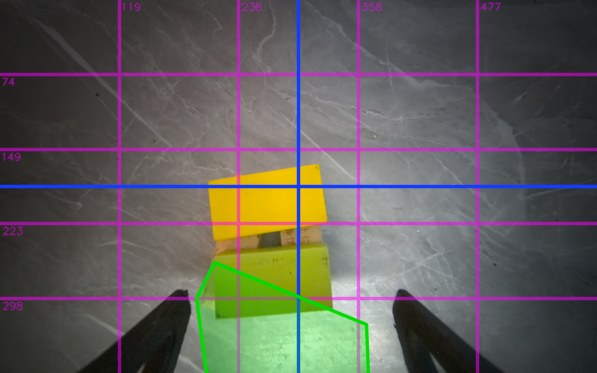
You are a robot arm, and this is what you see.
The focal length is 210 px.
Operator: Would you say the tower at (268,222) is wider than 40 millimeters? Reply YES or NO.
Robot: YES.
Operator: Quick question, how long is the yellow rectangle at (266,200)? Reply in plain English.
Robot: At its longest, the yellow rectangle at (266,200) measures roughly 61 millimeters.
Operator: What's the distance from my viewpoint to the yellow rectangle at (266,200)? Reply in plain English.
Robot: From the look of it, the yellow rectangle at (266,200) is 113 millimeters from the camera.
